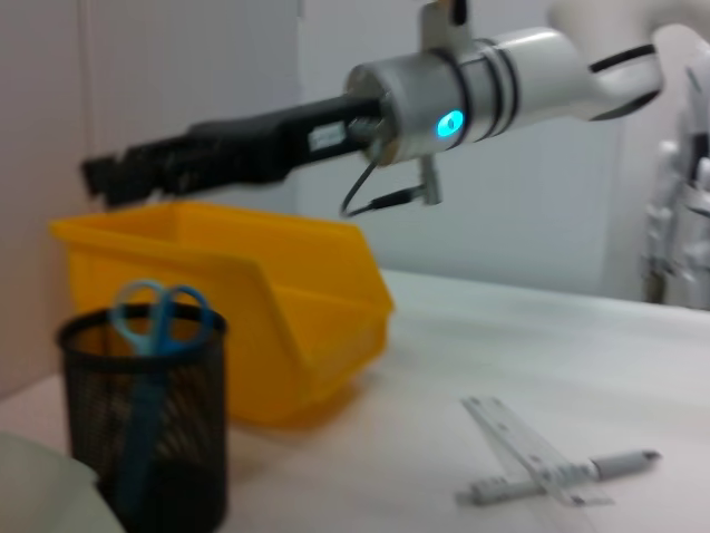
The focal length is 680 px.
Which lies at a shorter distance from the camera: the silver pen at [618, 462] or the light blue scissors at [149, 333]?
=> the light blue scissors
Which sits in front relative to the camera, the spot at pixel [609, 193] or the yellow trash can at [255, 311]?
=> the yellow trash can at [255, 311]
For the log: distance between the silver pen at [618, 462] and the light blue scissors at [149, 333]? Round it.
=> 29 cm
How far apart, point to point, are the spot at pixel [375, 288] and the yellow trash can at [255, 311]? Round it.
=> 13 cm
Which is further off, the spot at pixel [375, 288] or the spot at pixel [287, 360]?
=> the spot at pixel [375, 288]
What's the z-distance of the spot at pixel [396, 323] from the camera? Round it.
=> 68 cm
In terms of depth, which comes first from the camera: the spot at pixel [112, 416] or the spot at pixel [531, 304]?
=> the spot at pixel [112, 416]
